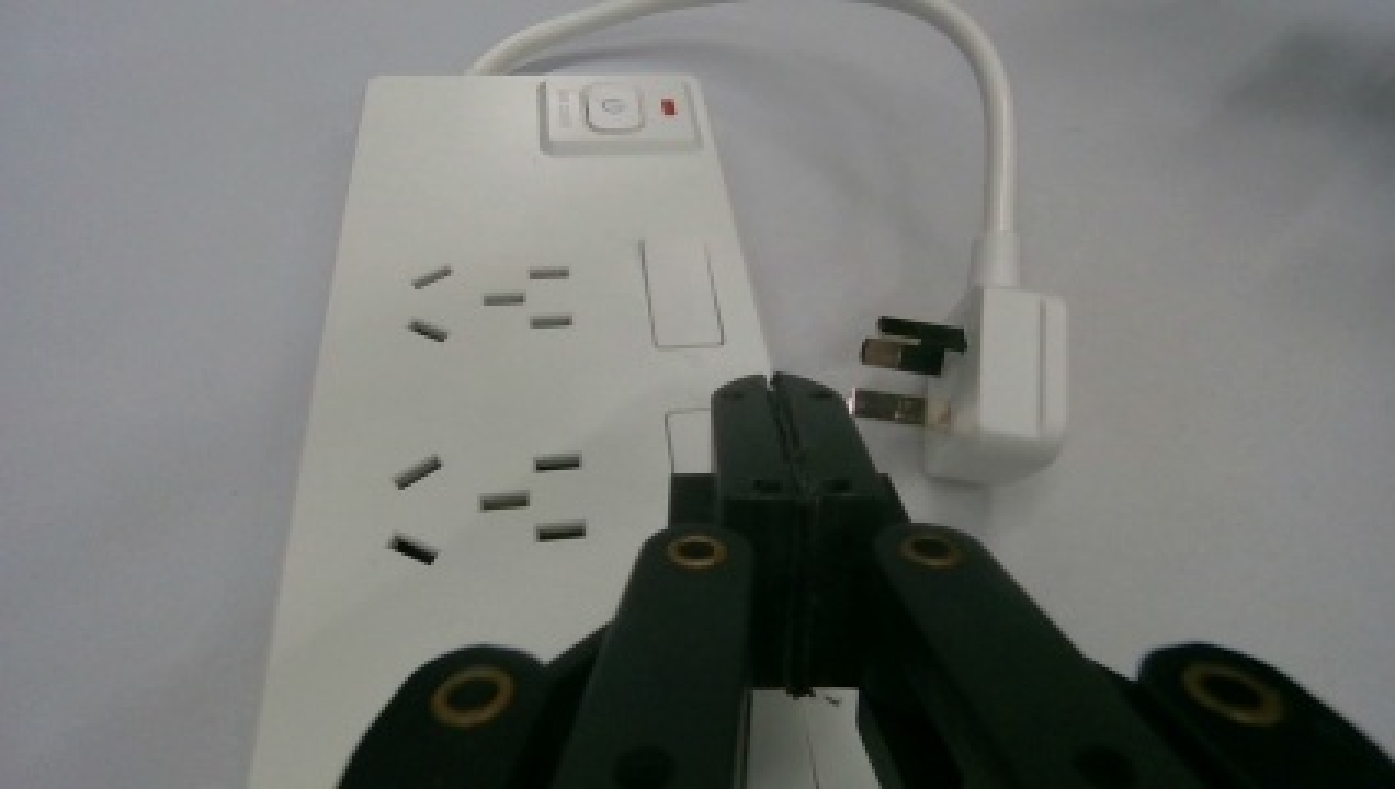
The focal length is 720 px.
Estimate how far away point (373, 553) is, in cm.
11.2
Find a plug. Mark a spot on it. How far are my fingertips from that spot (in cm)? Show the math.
Where the fingertips would meet: at (758, 442), depth ≈ 11.4 cm
Plug: at (991, 409), depth ≈ 12.9 cm
Ahead = object depth − fingertip depth = 12.9 − 11.4 = 1.5 cm
Right of the fingertips ≈ 4.4 cm
Down from the fingertips ≈ -0.5 cm
Total distance = √(ahead² + right² + down²) = √(1.5² + 4.4² + (-0.5)²) = 4.7 cm
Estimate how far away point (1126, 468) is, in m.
0.163
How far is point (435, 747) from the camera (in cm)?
5.3
